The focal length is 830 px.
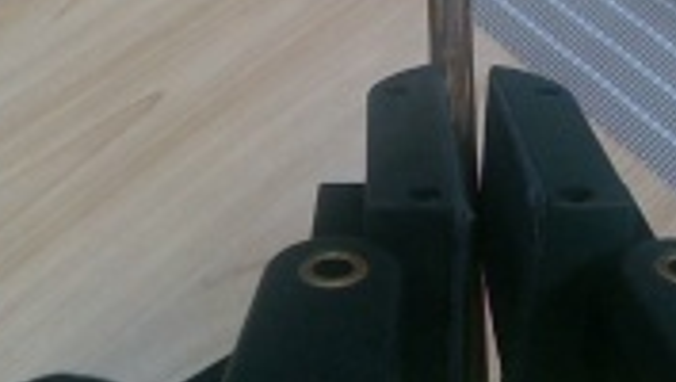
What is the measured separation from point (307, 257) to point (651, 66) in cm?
19.4

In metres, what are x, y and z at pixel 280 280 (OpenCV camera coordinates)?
(-0.005, 0.008, 0.073)

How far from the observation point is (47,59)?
0.836 ft

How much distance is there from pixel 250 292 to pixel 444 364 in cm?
14.0

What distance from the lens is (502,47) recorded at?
24.7 cm

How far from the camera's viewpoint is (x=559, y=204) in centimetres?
7.8

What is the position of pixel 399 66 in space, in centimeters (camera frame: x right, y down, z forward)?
(1.9, -3.8, 24.6)

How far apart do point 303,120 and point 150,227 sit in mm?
52

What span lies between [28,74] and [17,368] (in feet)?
0.294

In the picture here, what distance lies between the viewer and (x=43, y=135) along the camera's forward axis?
0.797 ft

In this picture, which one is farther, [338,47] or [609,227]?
[338,47]

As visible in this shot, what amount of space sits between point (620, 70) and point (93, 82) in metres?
0.157

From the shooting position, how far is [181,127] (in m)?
0.241

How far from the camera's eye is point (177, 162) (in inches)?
9.32

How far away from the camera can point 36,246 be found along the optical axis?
0.228 m

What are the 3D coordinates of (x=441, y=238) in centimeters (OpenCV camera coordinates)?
(1.0, 0.4, 8.0)

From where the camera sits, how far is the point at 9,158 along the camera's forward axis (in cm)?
24.0

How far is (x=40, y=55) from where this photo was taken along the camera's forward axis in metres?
0.256
